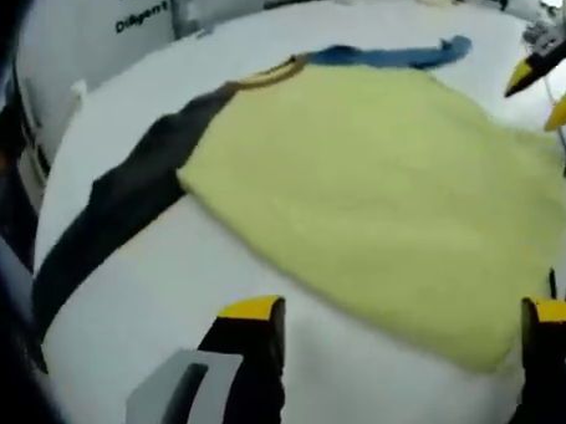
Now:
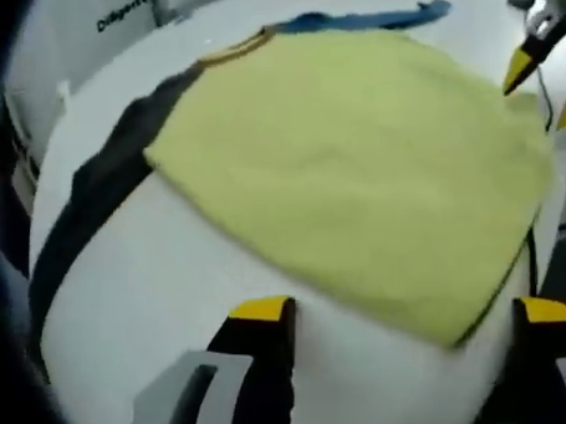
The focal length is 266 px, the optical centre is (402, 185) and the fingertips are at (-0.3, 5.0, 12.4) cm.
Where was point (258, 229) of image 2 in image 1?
[294, 258]
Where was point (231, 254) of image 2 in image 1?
[267, 279]
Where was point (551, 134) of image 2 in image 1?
out of view
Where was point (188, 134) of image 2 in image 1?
[220, 159]
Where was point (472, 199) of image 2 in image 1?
[497, 242]
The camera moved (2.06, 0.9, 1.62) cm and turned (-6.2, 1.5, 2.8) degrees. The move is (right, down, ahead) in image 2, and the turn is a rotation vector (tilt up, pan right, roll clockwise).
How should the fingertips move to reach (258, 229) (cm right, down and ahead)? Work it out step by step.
In image 1: (294, 258)
Lens distortion: too large to triangulate
Depth ≈ 14.2 cm
Right of the camera ≈ -8.7 cm
Down from the camera ≈ 2.6 cm
From the fingertips = (right, down, depth) - fingertips = (-8.7, 2.6, 14.2) - (-0.3, 5.0, 12.4) = (-8.4, -2.4, 1.8) cm
If I closed now, would that point be between the fingertips? no
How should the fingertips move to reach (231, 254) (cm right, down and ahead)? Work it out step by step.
In image 1: (267, 279)
Lens distortion: too large to triangulate
Depth ≈ 13.1 cm
Right of the camera ≈ -10.2 cm
Down from the camera ≈ 4.1 cm
From the fingertips = (right, down, depth) - fingertips = (-10.2, 4.1, 13.1) - (-0.3, 5.0, 12.4) = (-9.9, -0.9, 0.7) cm
If I closed now, would that point be between the fingertips? no
